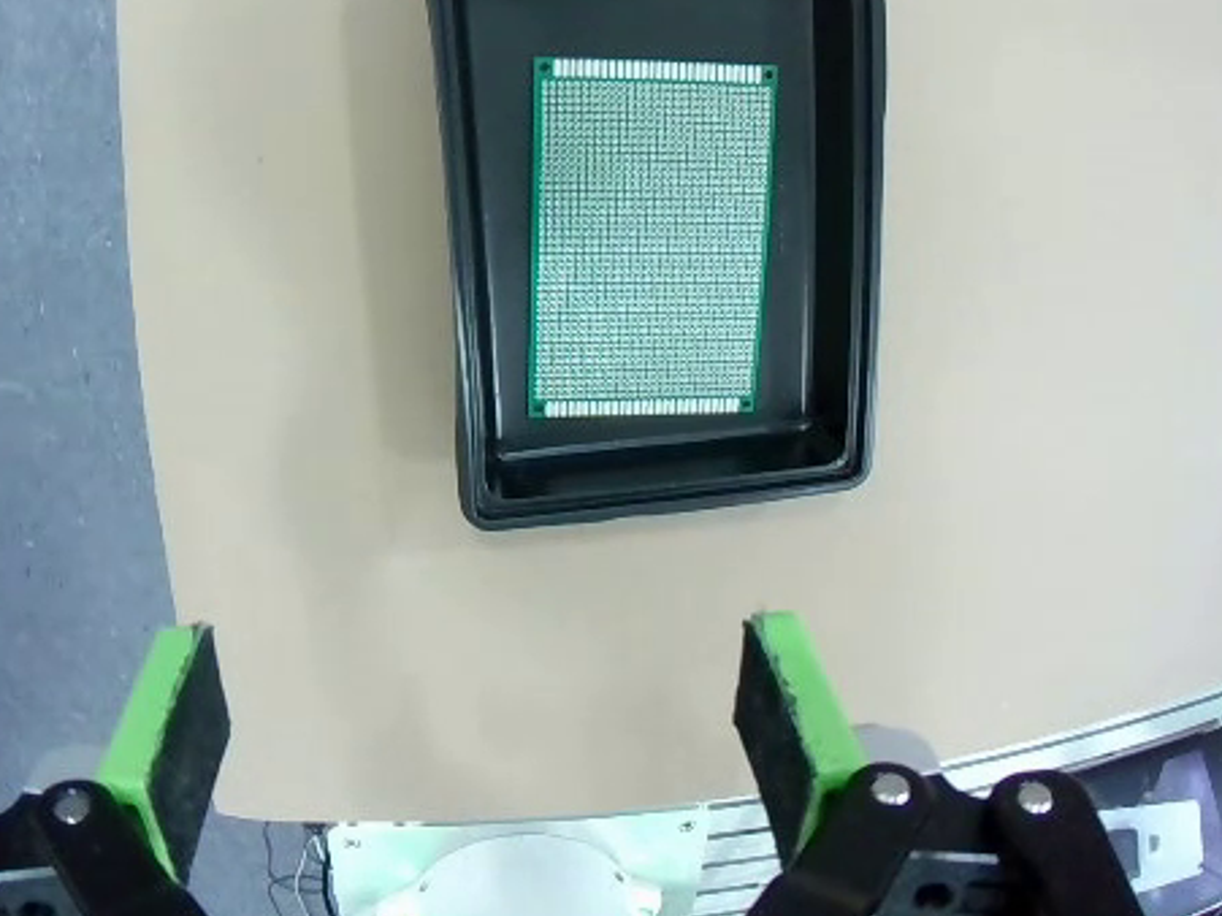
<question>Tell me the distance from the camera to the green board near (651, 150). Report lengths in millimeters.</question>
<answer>about 306 millimetres</answer>
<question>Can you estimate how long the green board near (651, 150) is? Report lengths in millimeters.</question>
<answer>about 119 millimetres</answer>
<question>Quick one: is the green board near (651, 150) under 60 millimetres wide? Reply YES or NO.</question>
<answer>NO</answer>
